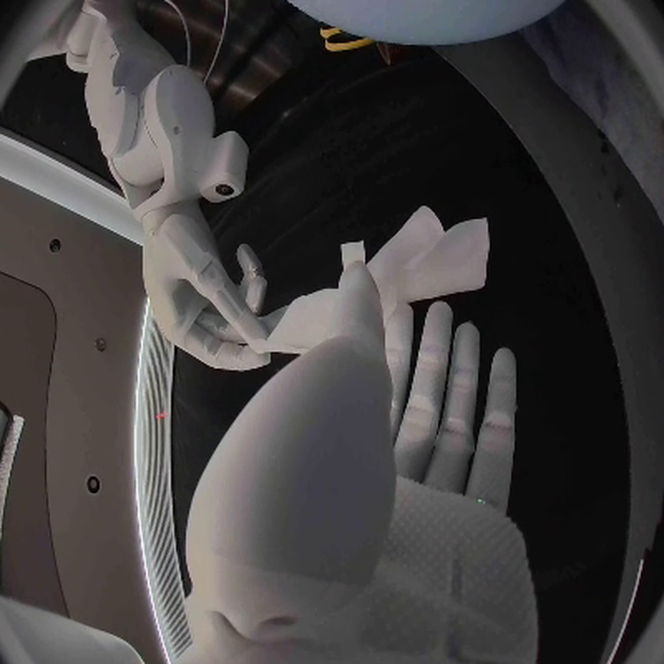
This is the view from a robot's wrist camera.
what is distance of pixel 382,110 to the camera 67 centimetres.
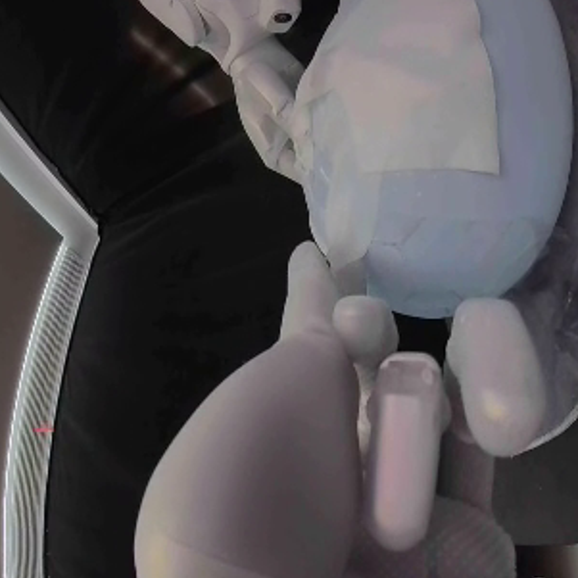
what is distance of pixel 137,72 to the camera 90 centimetres.
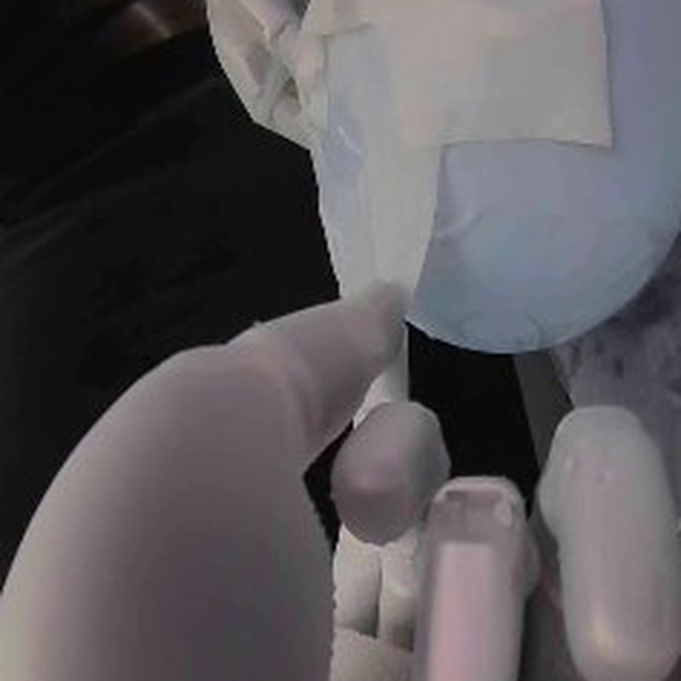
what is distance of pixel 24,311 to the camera 102 centimetres.
